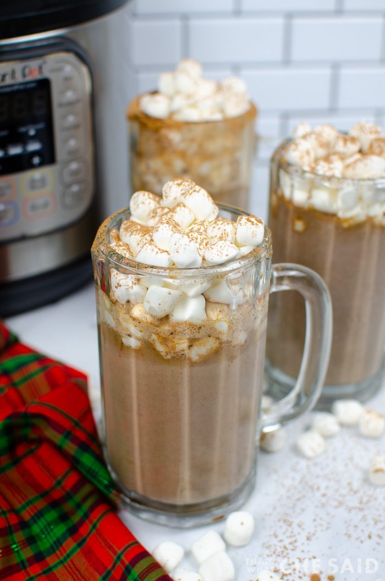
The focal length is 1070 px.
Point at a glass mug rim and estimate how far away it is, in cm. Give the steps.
Location: (179, 272)
Opposite edges: (91, 249), (271, 254)
Apparent size = √((271 − 91)² + (254 − 249)²) = 180 px
Physical size ≈ 8.1 cm
Depth = focal length × physical size / apparent size = 1070 × 8.1 / 180 = 48.1 cm
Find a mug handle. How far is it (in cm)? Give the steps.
Location: (312, 343)
Opposite edges: (295, 417), (309, 268)
Apparent size = √((309 − 295)² + (417 − 268)²) = 150 px
Physical size ≈ 7.7 cm
Depth = focal length × physical size / apparent size = 1070 × 7.7 / 150 = 54.9 cm
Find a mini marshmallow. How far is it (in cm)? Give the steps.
Location: (160, 300)
Opposite edges: (143, 306), (181, 293)
Apparent size = √((181 − 143)² + (306 − 293)²) = 40 px
Physical size ≈ 1.8 cm
Depth = focal length × physical size / apparent size = 1070 × 1.8 / 40 = 48.1 cm
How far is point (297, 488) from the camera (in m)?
0.56
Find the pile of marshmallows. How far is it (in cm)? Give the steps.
Location: (181, 247)
Opposite edges: (134, 304), (215, 205)
Apparent size = √((215 − 134)² + (304 − 205)²) = 128 px
Physical size ≈ 5.8 cm
Depth = focal length × physical size / apparent size = 1070 × 5.8 / 128 = 48.5 cm
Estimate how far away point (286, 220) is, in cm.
57.2
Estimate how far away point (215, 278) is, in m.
0.47
